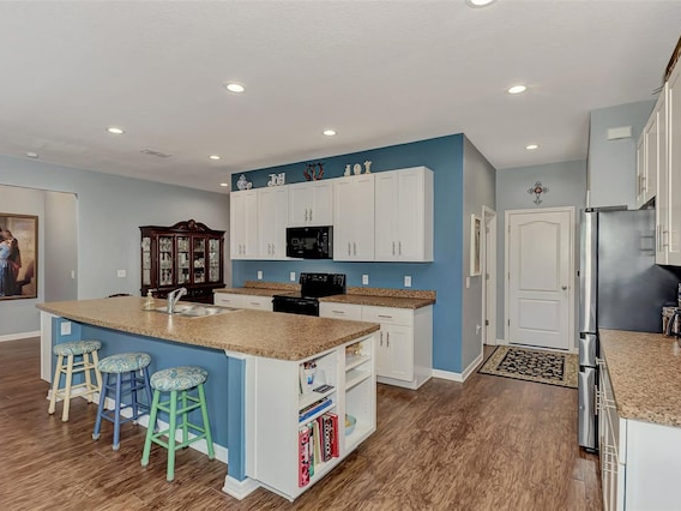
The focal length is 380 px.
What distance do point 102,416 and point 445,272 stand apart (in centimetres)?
345

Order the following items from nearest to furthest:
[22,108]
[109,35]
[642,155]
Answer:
1. [109,35]
2. [642,155]
3. [22,108]

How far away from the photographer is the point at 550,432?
9.94 ft

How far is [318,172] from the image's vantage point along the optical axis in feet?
17.3

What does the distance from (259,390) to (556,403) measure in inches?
115

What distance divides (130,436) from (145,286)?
4.01 meters

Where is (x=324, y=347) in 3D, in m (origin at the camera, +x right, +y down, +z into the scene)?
(-0.09, 0.53, 2.21)

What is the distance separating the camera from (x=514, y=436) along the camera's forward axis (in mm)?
2989

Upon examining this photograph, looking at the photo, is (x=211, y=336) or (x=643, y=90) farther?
(x=643, y=90)

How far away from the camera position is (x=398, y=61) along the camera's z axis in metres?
2.56

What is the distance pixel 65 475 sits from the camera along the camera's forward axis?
8.26 ft

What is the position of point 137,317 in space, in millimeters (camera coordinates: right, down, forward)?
(-1602, 488, 3087)

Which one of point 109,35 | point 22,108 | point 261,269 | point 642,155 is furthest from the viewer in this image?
point 261,269

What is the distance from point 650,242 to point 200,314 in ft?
10.8

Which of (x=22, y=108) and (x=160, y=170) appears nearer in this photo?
(x=22, y=108)

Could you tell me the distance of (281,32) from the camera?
227 cm

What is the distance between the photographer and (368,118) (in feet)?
12.0

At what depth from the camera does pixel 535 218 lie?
18.0 feet

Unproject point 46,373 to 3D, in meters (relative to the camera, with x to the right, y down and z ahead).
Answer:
(-3.11, 1.25, 4.16)

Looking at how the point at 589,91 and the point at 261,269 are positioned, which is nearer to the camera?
the point at 589,91

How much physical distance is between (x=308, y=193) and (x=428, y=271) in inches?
72.8

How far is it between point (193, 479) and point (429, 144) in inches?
151

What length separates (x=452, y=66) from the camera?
103 inches
